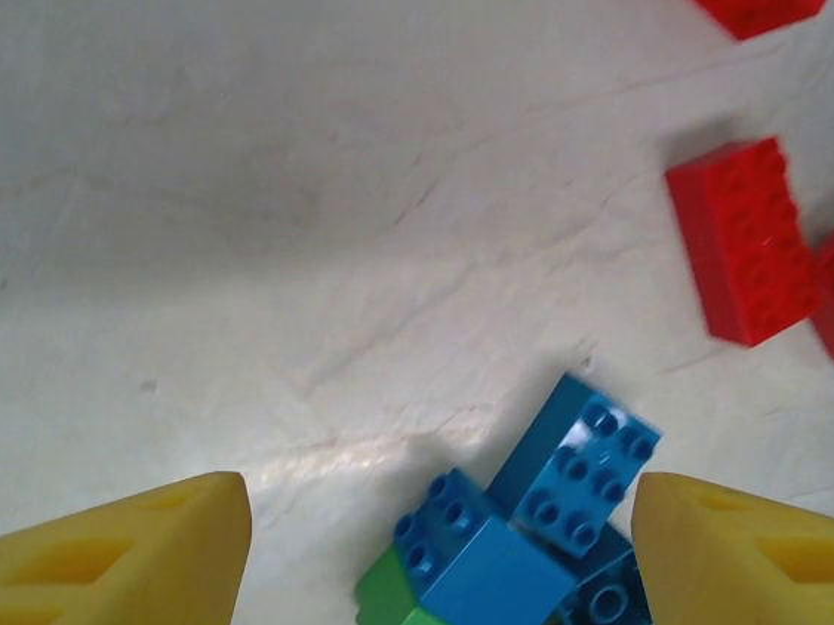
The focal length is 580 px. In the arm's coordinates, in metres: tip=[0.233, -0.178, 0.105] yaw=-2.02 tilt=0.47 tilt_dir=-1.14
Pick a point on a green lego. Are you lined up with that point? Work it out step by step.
Green lego: pixel (391, 615)
Spot straight below the gripper: (350, 376)
Error right in the image ≈ 0.006 m
Error up in the image ≈ -0.065 m
Image right, in the arm's axes = (cos(yaw), sin(yaw)) = (cos(-2.02), sin(-2.02)) = (-0.434, -0.901)
Image up, in the arm's axes = (-sin(yaw), cos(yaw)) = (0.901, -0.434)
Move = error right * image right + error up * image up = 0.006 * (-0.434, -0.901) + (-0.065) * (0.901, -0.434) = (-0.061, 0.023) m
Target = tip + move = (0.233, -0.178) + (-0.061, 0.023) = (0.172, -0.155) m
Distance to move = sqrt((-0.061)^2 + 0.023^2) = 0.065 m
Lined up (within 0.02 m)? 0.065 >= 0.02, so no
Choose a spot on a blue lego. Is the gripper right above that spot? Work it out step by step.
Blue lego: pixel (566, 476)
Spot straight below the gripper: (350, 376)
Error right in the image ≈ 0.060 m
Error up in the image ≈ -0.031 m
Image right, in the arm's axes = (cos(yaw), sin(yaw)) = (cos(-2.02), sin(-2.02)) = (-0.434, -0.901)
Image up, in the arm's axes = (-sin(yaw), cos(yaw)) = (0.901, -0.434)
Move = error right * image right + error up * image up = 0.060 * (-0.434, -0.901) + (-0.031) * (0.901, -0.434) = (-0.054, -0.041) m
Target = tip + move = (0.233, -0.178) + (-0.054, -0.041) = (0.179, -0.219) m
Distance to move = sqrt((-0.054)^2 + (-0.041)^2) = 0.068 m
Lined up (within 0.02 m)? 0.068 >= 0.02, so no
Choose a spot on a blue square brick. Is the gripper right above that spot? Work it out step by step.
Blue square brick: pixel (609, 607)
Spot straight below the gripper: (350, 376)
Error right in the image ≈ 0.080 m
Error up in the image ≈ -0.081 m
Image right, in the arm's axes = (cos(yaw), sin(yaw)) = (cos(-2.02), sin(-2.02)) = (-0.434, -0.901)
Image up, in the arm's axes = (-sin(yaw), cos(yaw)) = (0.901, -0.434)
Move = error right * image right + error up * image up = 0.080 * (-0.434, -0.901) + (-0.081) * (0.901, -0.434) = (-0.108, -0.037) m
Target = tip + move = (0.233, -0.178) + (-0.108, -0.037) = (0.125, -0.215) m
Distance to move = sqrt((-0.108)^2 + (-0.037)^2) = 0.114 m
Lined up (within 0.02 m)? 0.114 >= 0.02, so no
